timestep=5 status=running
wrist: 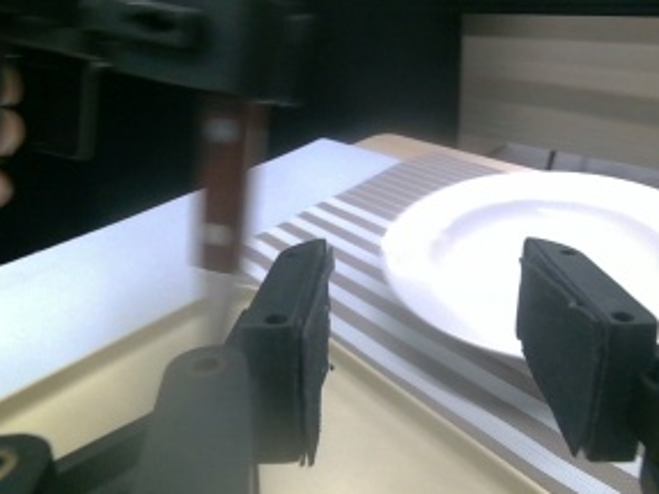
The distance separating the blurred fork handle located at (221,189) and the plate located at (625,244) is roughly 29.3 cm.
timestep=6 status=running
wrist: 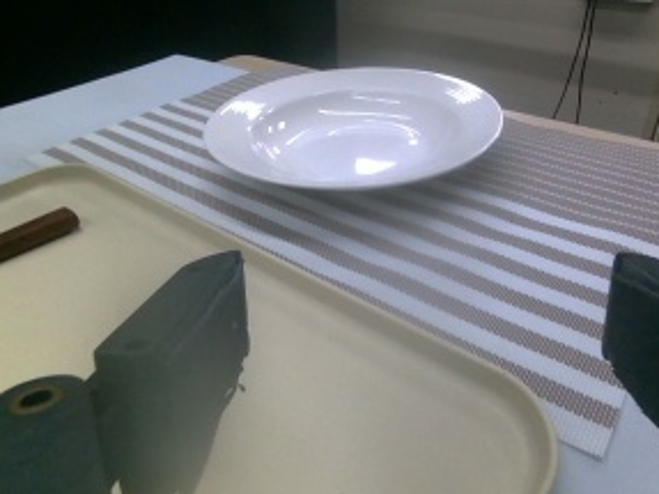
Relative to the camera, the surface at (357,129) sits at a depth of 40.4 cm.
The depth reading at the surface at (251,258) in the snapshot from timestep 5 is 41.2 cm.
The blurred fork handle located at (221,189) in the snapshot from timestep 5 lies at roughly 13.6 cm from the camera.
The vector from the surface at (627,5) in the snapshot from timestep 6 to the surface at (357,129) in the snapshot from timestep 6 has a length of 115.2 cm.
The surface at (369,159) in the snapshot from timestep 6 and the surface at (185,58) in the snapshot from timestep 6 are 38.0 cm apart.
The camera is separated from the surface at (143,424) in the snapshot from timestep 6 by 6.9 cm.
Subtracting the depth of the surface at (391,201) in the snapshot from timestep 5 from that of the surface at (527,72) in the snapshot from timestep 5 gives 96.9 cm.
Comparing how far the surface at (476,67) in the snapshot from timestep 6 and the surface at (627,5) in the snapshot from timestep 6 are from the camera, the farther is the surface at (476,67) in the snapshot from timestep 6.
